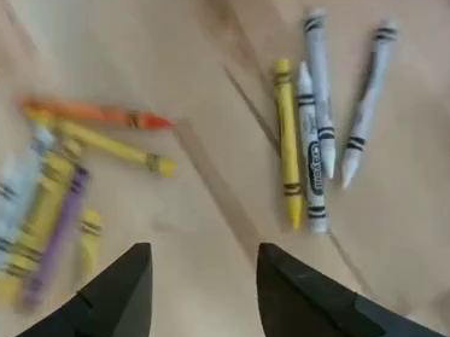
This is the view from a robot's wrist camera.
If the arm picks up the yellow crayon at x=291, y=176 and sets it down on the purple crayon at x=39, y=279, is its sideways motion in the image leftward? Answer: yes
If a scanner bar swept this photo starting at its right side, which would it pass over sooner, the yellow crayon at x=291, y=176 or the purple crayon at x=39, y=279? Answer: the yellow crayon
Pushing a blind up over this picture from the bottom, which disappears first: the yellow crayon at x=291, y=176 or the purple crayon at x=39, y=279? Answer: the purple crayon
